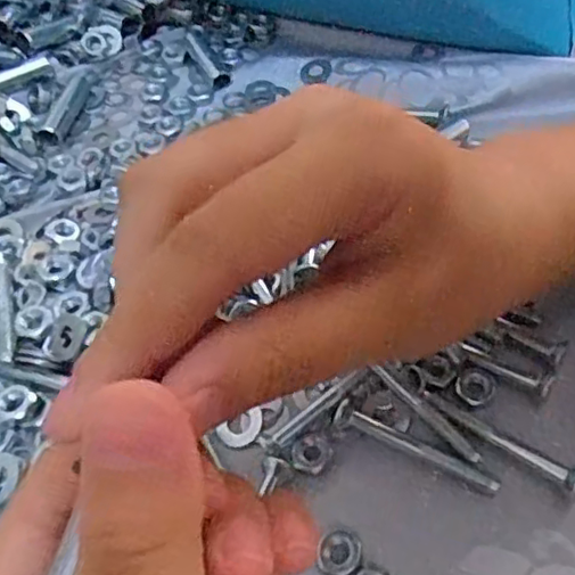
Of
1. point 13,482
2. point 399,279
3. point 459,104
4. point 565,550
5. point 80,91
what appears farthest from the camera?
point 80,91

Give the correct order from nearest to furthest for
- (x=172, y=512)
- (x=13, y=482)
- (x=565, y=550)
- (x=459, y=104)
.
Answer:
1. (x=172, y=512)
2. (x=565, y=550)
3. (x=13, y=482)
4. (x=459, y=104)

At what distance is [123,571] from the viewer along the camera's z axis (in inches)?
4.28

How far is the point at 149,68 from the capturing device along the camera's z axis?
1.200ft

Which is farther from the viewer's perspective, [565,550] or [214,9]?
[214,9]

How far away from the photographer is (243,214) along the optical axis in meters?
0.128

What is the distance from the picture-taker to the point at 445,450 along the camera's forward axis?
0.730ft

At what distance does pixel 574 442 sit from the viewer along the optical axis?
0.732ft

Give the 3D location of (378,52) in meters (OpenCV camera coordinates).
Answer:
(0.048, -0.125, 0.347)

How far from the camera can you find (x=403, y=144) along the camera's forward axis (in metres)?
0.134

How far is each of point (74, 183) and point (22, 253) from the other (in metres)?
0.039

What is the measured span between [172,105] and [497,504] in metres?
0.237

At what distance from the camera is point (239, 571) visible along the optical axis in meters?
0.126

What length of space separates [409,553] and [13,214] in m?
0.215

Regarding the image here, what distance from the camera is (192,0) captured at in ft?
1.239

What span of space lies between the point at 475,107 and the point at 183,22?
0.175 meters

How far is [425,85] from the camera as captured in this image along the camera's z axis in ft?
1.048

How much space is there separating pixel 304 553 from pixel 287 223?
63 mm

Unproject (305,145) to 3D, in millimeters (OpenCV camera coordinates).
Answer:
(4, -29, 136)

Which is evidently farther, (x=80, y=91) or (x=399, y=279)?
(x=80, y=91)

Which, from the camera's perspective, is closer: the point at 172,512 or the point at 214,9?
the point at 172,512

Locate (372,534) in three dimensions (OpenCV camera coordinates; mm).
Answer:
(27, 75, 216)

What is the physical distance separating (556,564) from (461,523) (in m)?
0.029
